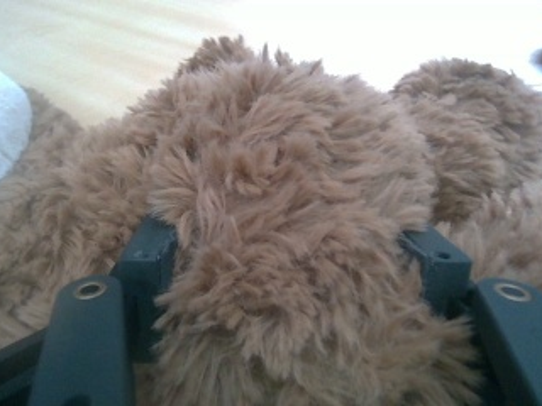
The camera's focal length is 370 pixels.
Question: Say the depth of the surface at (419, 49). Tell me briefly.
Answer: The camera is 27.0 cm from the surface at (419, 49).

Question: How much distance separates the camera from the surface at (541, 22)? Tell me briefly.
Answer: It's about 28.6 cm away.

Question: Distance of the surface at (163, 26) from the lens? Tell me briefly.
Answer: The camera is 29.5 cm from the surface at (163, 26).

Question: Let me check the distance from the surface at (541, 22) to the surface at (183, 254). Tell me briefly.
Answer: I'd say 33.3 cm.

Question: Given the surface at (532, 51) and the surface at (183, 254), return the one farther from the camera. Tell me briefly.
Answer: The surface at (532, 51), it's more distant.

Question: Where along the depth axis is the surface at (300, 310), counting from the camera? Tell me briefly.
Answer: Estimated at 7.5 cm.

